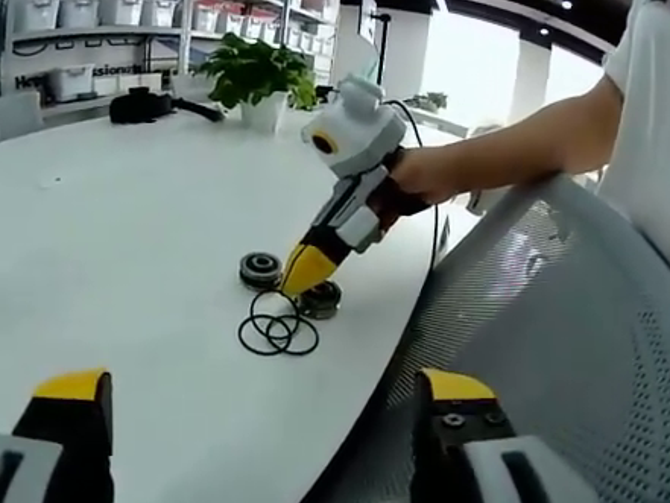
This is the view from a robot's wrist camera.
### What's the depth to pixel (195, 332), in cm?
That's 23.7 cm.

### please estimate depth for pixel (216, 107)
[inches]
44.0 in.

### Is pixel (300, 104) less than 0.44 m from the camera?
No.

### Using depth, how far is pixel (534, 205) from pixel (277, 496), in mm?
It's about 340 mm.

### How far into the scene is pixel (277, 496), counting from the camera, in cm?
The depth is 14.6 cm.

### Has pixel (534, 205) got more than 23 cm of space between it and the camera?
Yes.

